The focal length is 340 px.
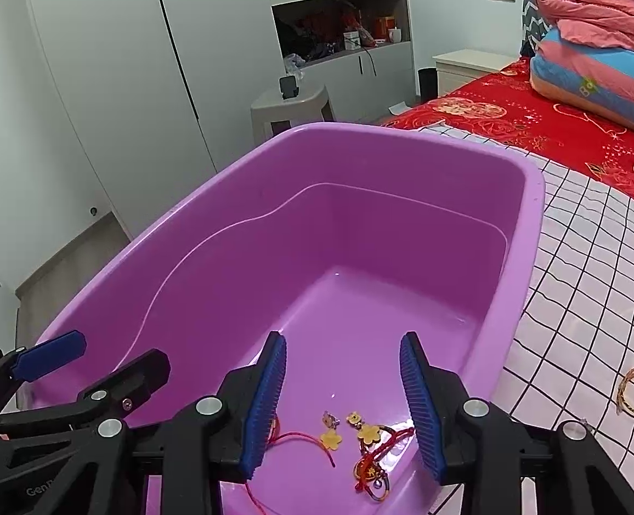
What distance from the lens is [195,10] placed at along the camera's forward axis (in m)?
1.076

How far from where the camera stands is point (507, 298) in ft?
0.445

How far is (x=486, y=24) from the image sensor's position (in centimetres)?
143.5

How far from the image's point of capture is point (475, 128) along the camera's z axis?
67.9 centimetres

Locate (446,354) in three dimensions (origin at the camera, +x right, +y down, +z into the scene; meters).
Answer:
(0.130, 0.098, 0.315)

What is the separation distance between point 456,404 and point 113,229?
2.089 metres

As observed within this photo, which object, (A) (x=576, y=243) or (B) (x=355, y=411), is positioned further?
(A) (x=576, y=243)

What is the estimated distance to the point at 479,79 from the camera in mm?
991

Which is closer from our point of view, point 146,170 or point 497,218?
point 497,218

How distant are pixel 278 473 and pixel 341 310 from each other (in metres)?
0.194

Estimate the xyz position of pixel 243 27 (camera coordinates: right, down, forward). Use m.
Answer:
(-0.355, -1.044, 1.247)

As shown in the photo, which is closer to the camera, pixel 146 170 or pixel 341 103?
pixel 146 170

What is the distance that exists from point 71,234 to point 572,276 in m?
2.286

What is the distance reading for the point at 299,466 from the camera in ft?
0.861

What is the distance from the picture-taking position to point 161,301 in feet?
0.859

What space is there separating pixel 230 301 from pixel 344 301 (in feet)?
0.445

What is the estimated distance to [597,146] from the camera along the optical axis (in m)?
0.576

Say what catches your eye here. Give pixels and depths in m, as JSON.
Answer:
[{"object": "white checked cloth", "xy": [615, 309], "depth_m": 0.291}]
